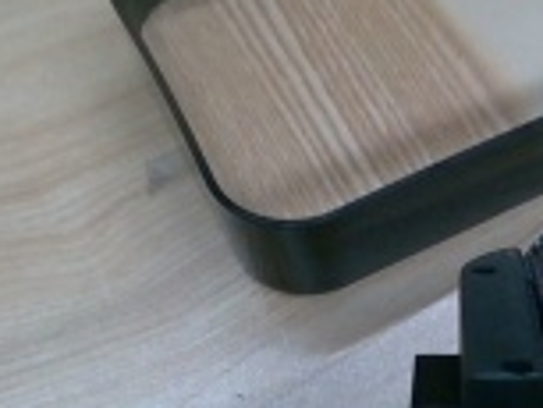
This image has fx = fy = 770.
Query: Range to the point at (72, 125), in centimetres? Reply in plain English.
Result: It's roughly 21 cm from the lens.
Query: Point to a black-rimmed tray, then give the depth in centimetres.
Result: (285, 225), 15 cm
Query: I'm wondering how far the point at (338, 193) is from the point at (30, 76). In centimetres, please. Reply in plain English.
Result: My estimate is 9 cm.
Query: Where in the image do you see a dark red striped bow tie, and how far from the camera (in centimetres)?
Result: This photo doesn't show any dark red striped bow tie.
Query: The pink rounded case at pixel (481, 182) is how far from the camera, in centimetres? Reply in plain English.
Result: I can't tell, because I don't see any pink rounded case.
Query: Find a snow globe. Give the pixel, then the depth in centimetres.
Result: I can't answer that: there isn't a snow globe in the photo.
